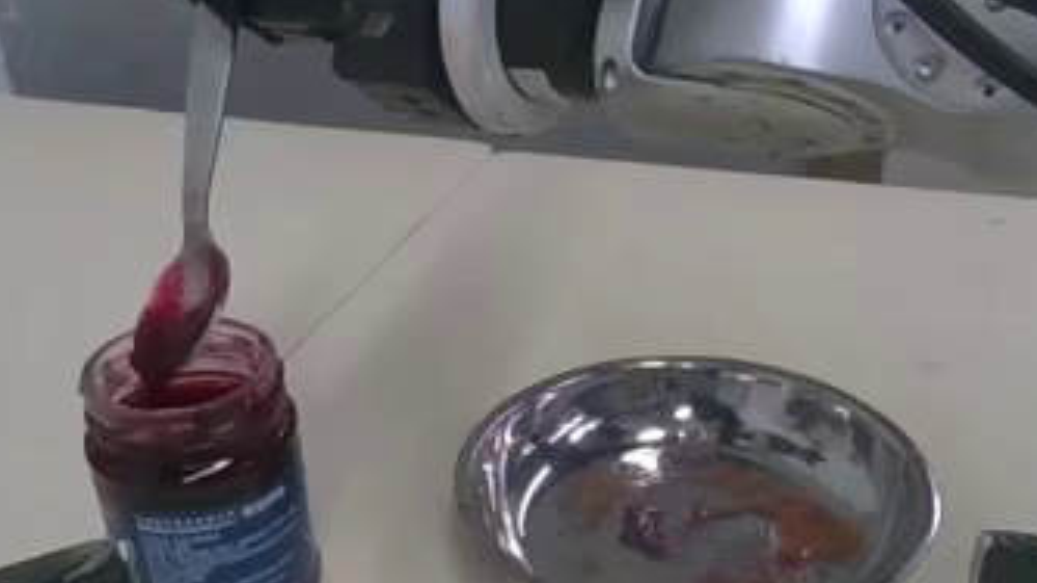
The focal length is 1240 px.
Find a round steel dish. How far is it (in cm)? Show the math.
Pixel: (677, 500)
Edges: (459, 501), (938, 501)
Size in the image = 938 - 459 = 479 px
Actual size ≈ 13.7 cm
Distance from the camera = focal length × actual size / size in the image = 1240 × 13.7 / 479 = 35.5 cm
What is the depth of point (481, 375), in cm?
46.3
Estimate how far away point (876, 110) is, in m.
0.236
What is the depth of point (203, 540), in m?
0.319
